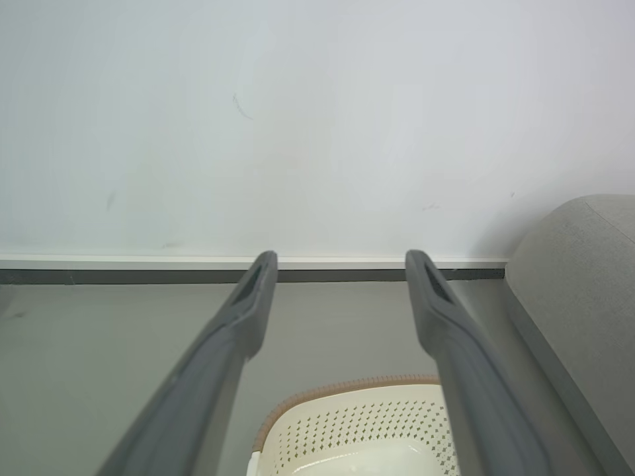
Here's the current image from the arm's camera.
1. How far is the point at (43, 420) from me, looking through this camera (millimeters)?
434 millimeters
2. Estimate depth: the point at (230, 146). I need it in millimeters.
506 millimeters
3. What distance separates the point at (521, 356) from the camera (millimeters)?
611 millimeters
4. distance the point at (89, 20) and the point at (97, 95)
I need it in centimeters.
8.6 centimeters
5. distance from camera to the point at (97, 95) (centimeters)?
43.7 centimeters
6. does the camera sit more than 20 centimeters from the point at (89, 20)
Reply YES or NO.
YES
